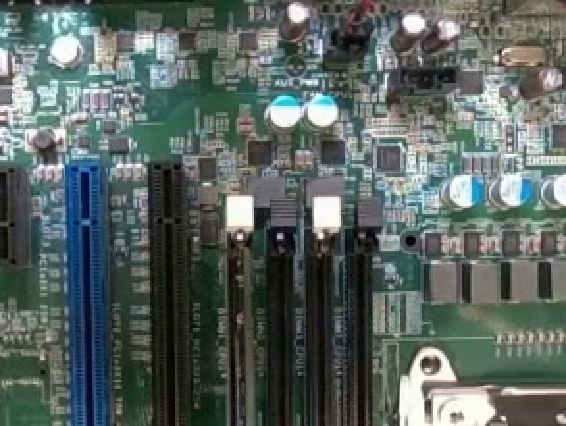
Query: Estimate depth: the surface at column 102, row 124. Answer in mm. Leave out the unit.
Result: 196
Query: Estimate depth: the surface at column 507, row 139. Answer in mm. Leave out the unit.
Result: 206
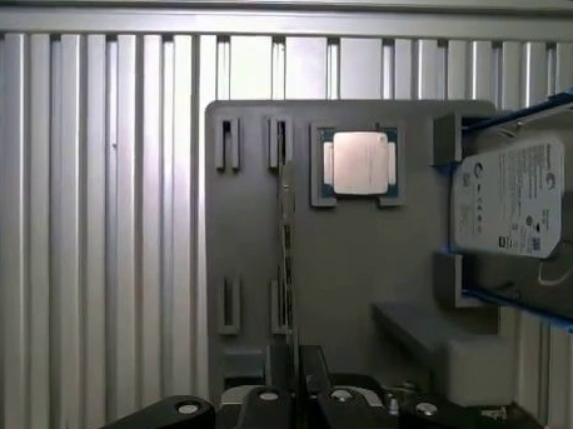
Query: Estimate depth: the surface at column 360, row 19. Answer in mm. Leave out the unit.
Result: 359
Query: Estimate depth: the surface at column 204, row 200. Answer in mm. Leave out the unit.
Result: 350
